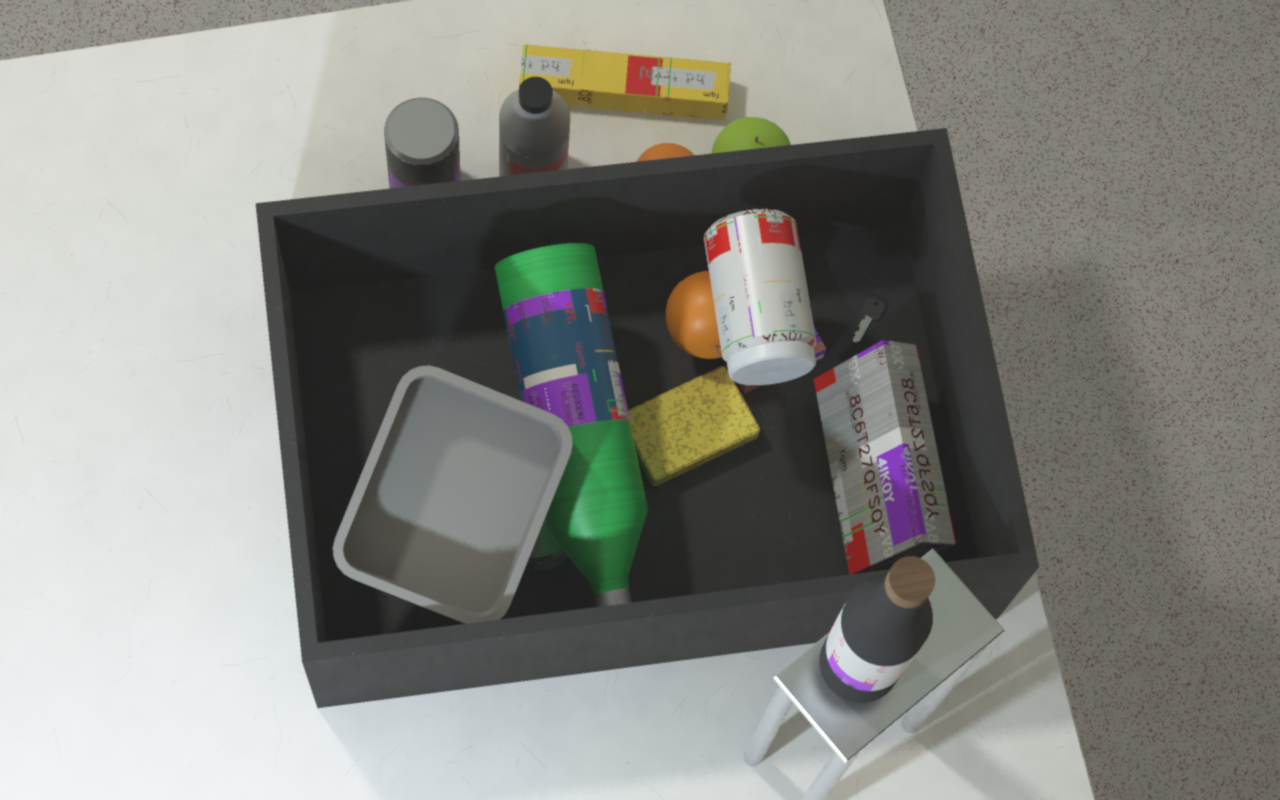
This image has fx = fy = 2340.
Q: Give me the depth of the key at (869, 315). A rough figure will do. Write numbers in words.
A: Two hundred fifteen centimetres.
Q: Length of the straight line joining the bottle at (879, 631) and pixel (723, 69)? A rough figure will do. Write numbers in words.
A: Seventy-nine centimetres.
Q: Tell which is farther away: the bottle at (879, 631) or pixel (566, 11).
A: Pixel (566, 11).
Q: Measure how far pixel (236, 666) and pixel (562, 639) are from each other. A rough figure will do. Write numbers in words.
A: Thirty-one centimetres.
